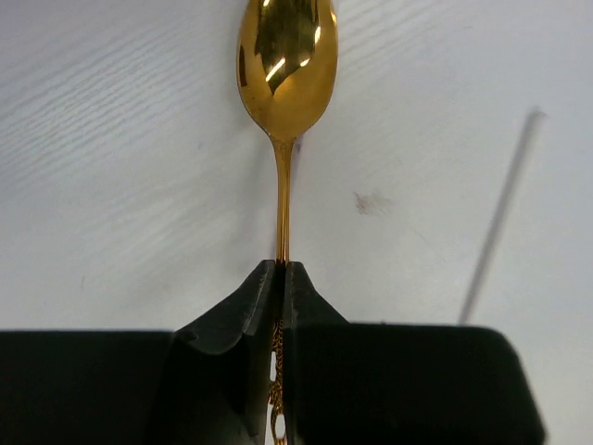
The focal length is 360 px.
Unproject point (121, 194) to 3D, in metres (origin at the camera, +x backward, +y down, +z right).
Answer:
(-0.164, -0.016, -0.078)

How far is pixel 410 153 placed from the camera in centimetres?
18.6

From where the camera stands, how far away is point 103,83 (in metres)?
0.148

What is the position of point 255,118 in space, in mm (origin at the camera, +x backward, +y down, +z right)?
(-143, -43, -15)

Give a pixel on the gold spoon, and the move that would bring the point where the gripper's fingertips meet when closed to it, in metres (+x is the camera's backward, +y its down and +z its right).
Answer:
(288, 65), offset (0.014, -0.078, 0.004)

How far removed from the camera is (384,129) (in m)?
0.179

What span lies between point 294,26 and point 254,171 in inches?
2.54

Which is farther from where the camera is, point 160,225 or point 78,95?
point 160,225

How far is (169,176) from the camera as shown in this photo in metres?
0.165

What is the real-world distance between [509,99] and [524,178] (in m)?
0.047

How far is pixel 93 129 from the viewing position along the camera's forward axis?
152 mm

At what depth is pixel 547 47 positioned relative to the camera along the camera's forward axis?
182 mm

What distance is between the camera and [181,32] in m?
0.147

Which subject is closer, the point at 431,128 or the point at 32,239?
the point at 32,239

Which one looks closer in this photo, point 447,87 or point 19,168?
point 19,168

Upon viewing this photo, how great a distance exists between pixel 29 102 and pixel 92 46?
34mm

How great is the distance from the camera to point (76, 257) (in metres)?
0.169

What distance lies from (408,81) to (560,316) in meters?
0.202
